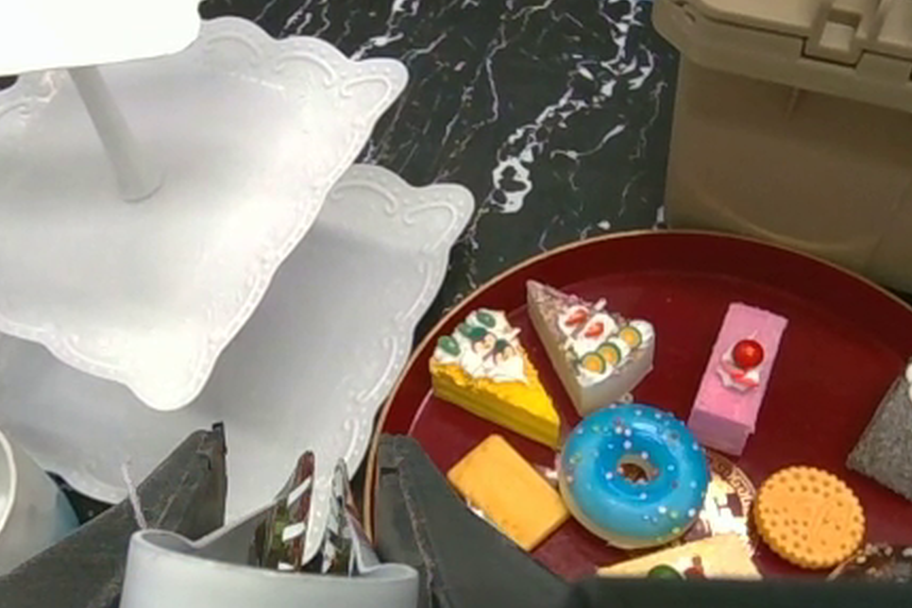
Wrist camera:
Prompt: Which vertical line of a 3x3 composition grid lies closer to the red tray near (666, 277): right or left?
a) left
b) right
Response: b)

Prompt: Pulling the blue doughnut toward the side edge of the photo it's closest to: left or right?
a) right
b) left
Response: a)

